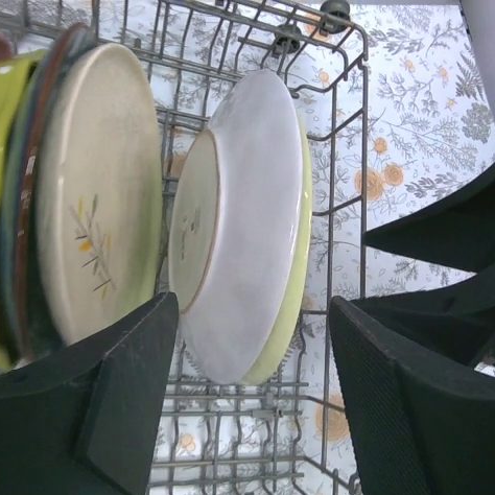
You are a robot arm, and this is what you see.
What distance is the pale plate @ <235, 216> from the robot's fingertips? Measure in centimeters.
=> about 8.2 cm
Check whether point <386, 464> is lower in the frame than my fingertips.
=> yes
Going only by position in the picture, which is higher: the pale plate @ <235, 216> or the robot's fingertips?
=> the pale plate @ <235, 216>
